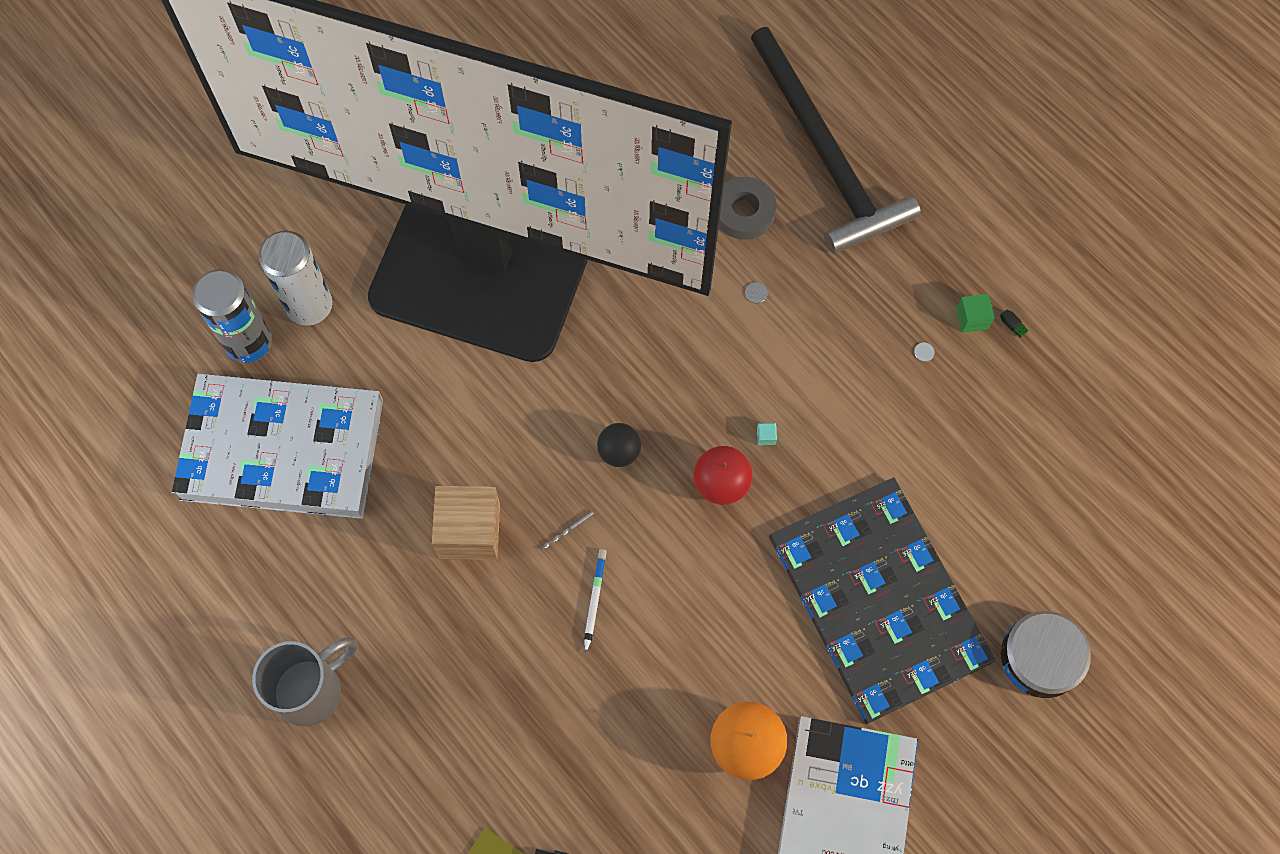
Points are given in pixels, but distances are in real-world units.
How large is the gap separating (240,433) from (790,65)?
0.76m

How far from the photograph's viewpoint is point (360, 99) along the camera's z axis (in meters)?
1.37

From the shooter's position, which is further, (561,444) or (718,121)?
(561,444)

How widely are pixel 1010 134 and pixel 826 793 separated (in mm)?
800

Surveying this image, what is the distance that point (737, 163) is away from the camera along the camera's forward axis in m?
1.72

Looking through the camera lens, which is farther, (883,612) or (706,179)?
(883,612)

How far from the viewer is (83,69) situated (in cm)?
175.1

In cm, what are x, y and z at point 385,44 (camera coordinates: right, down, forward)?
(-21.8, -32.8, 126.2)

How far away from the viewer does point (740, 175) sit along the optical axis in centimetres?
171.0

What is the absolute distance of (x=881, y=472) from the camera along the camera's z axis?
5.211ft

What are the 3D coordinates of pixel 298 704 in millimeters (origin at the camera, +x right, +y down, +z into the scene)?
(-347, 282, 1494)

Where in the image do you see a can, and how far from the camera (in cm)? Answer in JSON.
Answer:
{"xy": [295, 277], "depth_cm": 152.6}

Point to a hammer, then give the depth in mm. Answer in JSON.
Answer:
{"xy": [832, 157], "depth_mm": 1691}

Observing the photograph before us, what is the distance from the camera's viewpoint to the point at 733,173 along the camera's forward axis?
1.71 m

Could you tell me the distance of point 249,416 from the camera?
1.57m

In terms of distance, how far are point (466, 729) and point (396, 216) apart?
1.940ft

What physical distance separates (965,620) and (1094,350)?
352mm

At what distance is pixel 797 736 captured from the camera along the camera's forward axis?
4.891 ft

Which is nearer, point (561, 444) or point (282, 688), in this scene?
point (282, 688)
